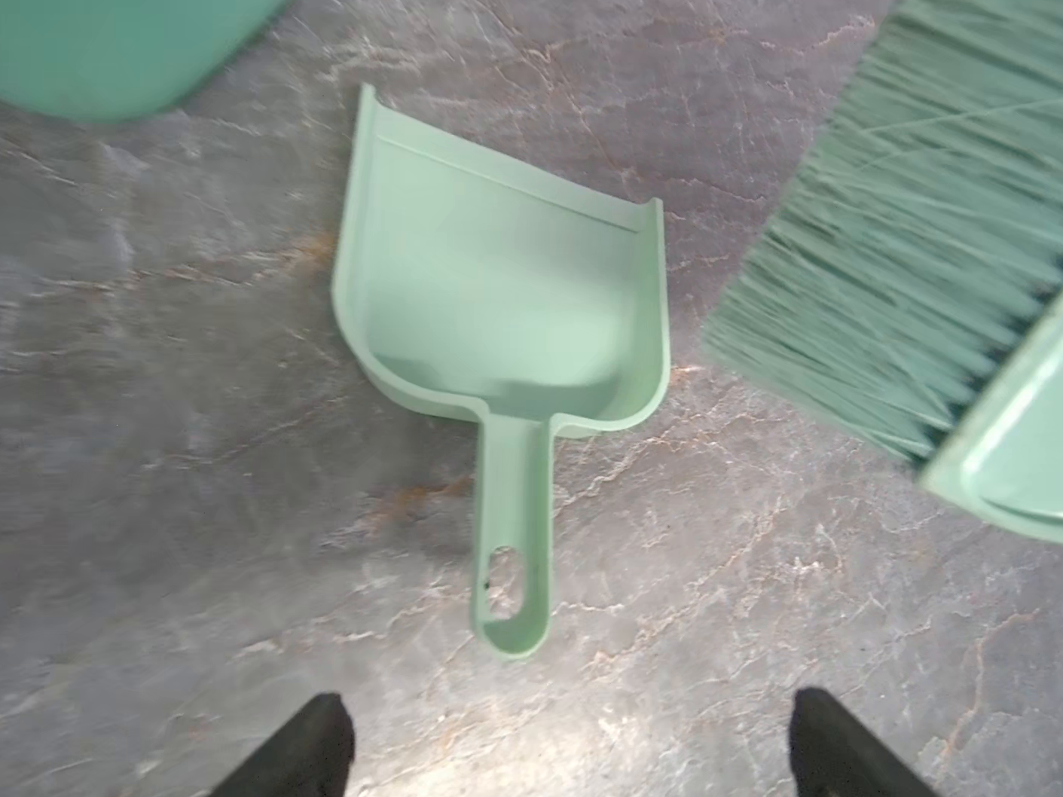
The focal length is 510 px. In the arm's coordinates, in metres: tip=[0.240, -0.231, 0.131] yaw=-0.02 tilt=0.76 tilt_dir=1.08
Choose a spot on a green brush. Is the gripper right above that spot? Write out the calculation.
Green brush: at (999, 289)
Spot straight below the gripper: (433, 633)
Gap right in the image ~ 0.088 m
Gap up in the image ~ 0.082 m
Image right, in the arm's axes = (cos(yaw), sin(yaw)) = (cos(-0.02), sin(-0.02)) = (1.000, -0.020)
Image up, in the arm's axes = (-sin(yaw), cos(yaw)) = (0.020, 1.000)
Move = gap right * image right + gap up * image up = 0.088 * (1.000, -0.020) + 0.082 * (0.020, 1.000) = (0.090, 0.080) m
Target = tip + move = (0.240, -0.231) + (0.090, 0.080) = (0.330, -0.151) m
Length of the move = sqrt(0.090**2 + 0.080**2) = 0.120 m
Lined up (within 0.02 m)? 0.120 >= 0.02, so no
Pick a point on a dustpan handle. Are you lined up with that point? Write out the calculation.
Dustpan handle: at (517, 447)
Spot straight below the gripper: (433, 633)
Gap right in the image ~ 0.022 m
Gap up in the image ~ 0.065 m
Image right, in the arm's axes = (cos(yaw), sin(yaw)) = (cos(-0.02), sin(-0.02)) = (1.000, -0.020)
Image up, in the arm's axes = (-sin(yaw), cos(yaw)) = (0.020, 1.000)
Move = gap right * image right + gap up * image up = 0.022 * (1.000, -0.020) + 0.065 * (0.020, 1.000) = (0.023, 0.065) m
Target = tip + move = (0.240, -0.231) + (0.023, 0.065) = (0.263, -0.166) m
Length of the move = sqrt(0.023**2 + 0.065**2) = 0.069 m
Lined up (within 0.02 m)? 0.069 >= 0.02, so no
